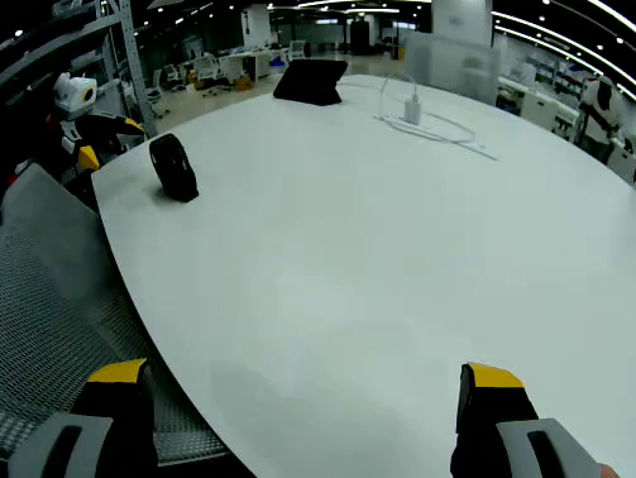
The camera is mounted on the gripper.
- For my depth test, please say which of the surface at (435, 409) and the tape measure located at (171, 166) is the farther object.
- The tape measure located at (171, 166).
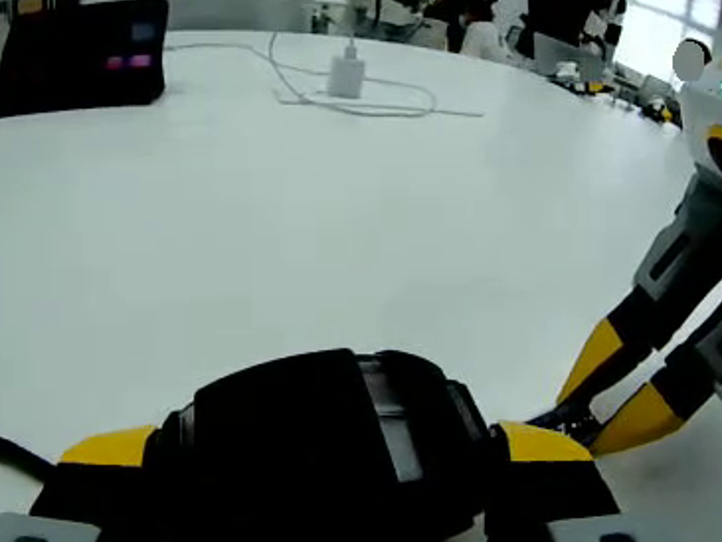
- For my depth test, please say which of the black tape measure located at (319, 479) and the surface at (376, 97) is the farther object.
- The surface at (376, 97).
